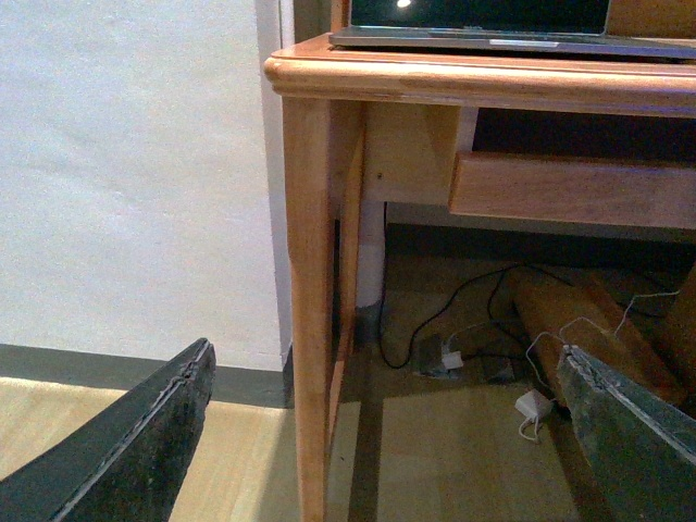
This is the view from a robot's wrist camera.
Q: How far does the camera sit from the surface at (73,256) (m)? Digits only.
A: 0.820
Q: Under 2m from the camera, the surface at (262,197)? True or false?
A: True.
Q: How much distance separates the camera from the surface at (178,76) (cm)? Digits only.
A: 62.4
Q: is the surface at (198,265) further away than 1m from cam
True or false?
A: False.
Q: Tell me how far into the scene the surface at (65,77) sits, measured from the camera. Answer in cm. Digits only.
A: 64.1
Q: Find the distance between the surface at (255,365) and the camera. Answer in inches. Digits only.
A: 36.4
